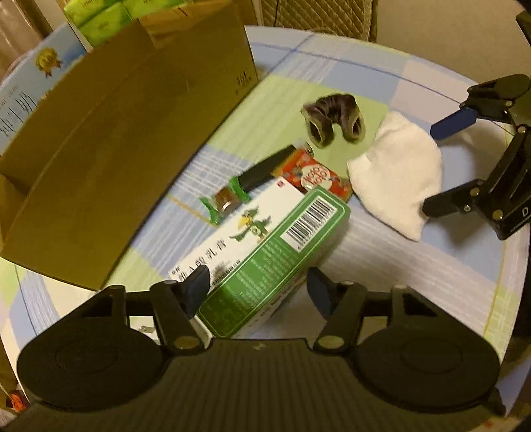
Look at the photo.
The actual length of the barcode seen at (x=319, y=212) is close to 4 cm.
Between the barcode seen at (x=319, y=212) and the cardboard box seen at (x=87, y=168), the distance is 18 cm.
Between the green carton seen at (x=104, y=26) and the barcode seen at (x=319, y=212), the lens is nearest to the barcode.
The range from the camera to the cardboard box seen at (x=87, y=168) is 16 cm.
